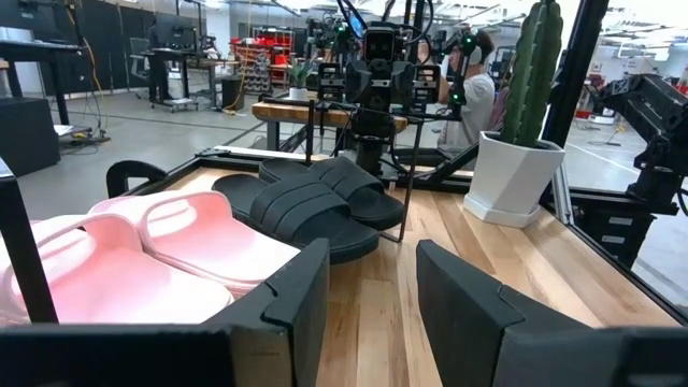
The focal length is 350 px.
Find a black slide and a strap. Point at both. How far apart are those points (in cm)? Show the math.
Black slide: pixel (376, 208), depth ≈ 44.2 cm
Strap: pixel (295, 199), depth ≈ 37.9 cm
Gap across the image ≈ 9.5 cm
Depth gap = 44.2 − 37.9 = 6.3 cm
Straight-line distance = √(gap across the image² + depth gap²) = √(9.5² + 6.3²) = 11.4 cm
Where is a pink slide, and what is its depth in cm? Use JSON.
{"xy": [191, 234], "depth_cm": 33.3}
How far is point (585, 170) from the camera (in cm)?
405.2
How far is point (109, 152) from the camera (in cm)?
369.7
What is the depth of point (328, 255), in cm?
10.1
